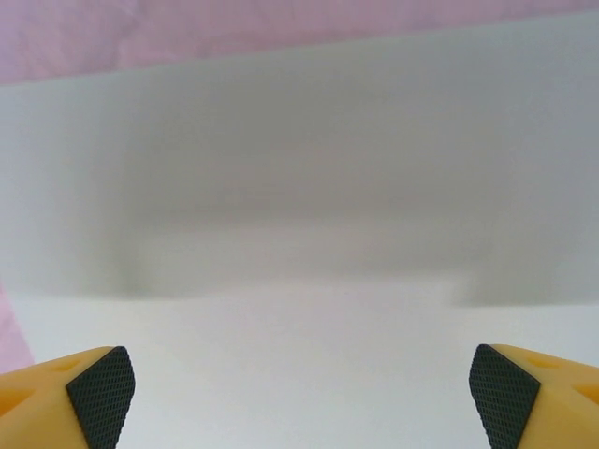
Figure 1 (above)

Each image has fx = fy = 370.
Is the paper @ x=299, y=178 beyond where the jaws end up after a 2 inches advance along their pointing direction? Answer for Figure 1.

nope

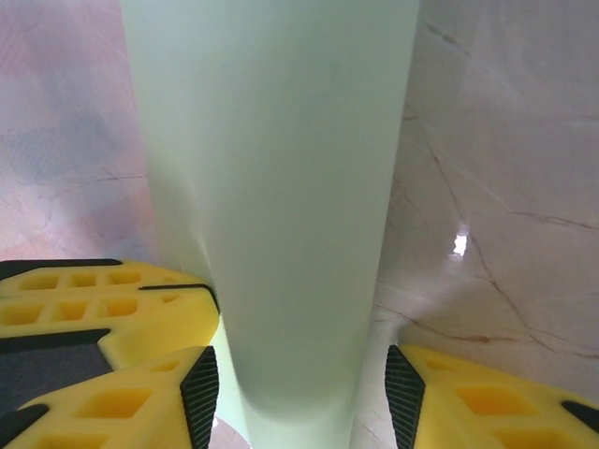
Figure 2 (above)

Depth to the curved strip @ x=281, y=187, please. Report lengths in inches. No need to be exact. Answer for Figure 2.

3

